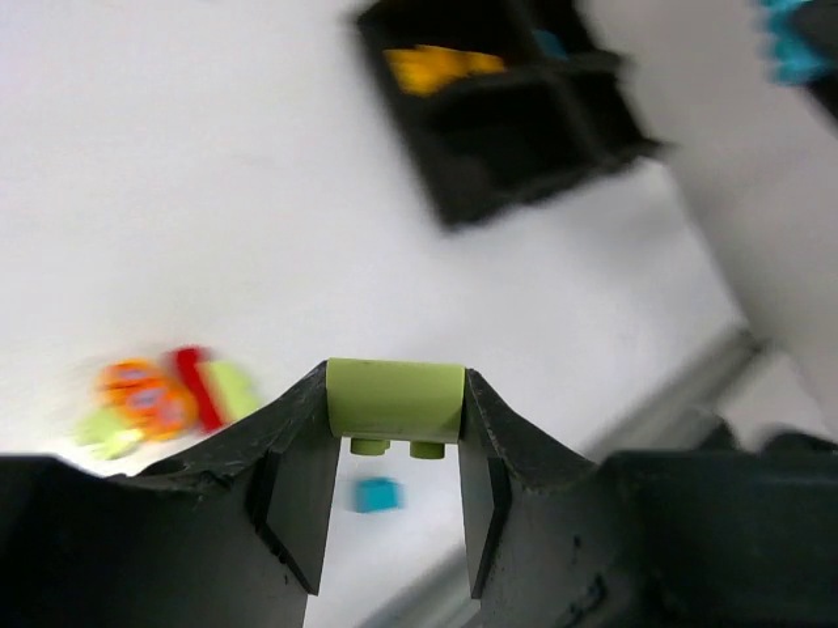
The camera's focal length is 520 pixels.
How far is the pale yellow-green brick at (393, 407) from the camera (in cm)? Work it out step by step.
Physical span ≈ 2.1 cm
Edges: (392, 439), (396, 362)
Span in pixels = √((396 - 392)² + (439 - 362)²) = 77 px
Depth = focal length × physical span / span in pixels = 520 × 2.1 / 77 = 14.2 cm
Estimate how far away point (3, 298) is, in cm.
34.6
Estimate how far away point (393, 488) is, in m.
0.402
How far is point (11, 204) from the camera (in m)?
0.363
